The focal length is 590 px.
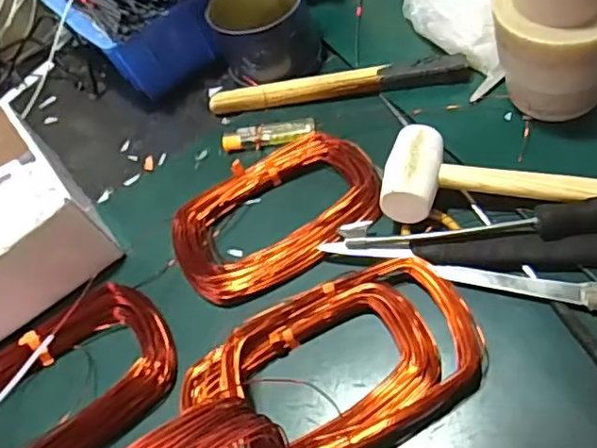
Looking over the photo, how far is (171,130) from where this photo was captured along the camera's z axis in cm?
64.2

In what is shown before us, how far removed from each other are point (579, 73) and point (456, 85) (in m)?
0.128

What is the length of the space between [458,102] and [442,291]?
0.211 m

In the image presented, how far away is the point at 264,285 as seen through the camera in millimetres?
504

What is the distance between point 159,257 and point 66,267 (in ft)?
0.231

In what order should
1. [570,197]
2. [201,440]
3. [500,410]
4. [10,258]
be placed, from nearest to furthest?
[201,440]
[500,410]
[570,197]
[10,258]

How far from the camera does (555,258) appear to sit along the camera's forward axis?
16.60 inches

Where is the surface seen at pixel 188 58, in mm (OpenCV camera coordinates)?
(-111, -175, 654)

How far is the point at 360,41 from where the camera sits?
0.634 metres

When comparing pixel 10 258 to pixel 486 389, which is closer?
pixel 486 389

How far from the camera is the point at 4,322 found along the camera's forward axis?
0.524 meters

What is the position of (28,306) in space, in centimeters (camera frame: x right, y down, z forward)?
(-20.8, 6.5, 52.8)

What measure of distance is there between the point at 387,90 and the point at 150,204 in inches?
9.79

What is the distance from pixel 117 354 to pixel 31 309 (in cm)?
8.8

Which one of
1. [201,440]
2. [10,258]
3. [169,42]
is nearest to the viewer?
[201,440]

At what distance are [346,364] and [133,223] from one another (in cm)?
25.2

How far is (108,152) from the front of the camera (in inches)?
25.41

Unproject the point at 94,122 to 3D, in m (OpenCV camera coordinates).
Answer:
(-0.209, -0.110, 0.682)

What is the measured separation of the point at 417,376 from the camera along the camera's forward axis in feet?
1.338

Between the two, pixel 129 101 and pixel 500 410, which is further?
pixel 129 101

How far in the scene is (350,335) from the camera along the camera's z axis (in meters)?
0.453

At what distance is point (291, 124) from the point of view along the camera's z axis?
1.919 ft

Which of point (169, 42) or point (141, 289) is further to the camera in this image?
point (169, 42)
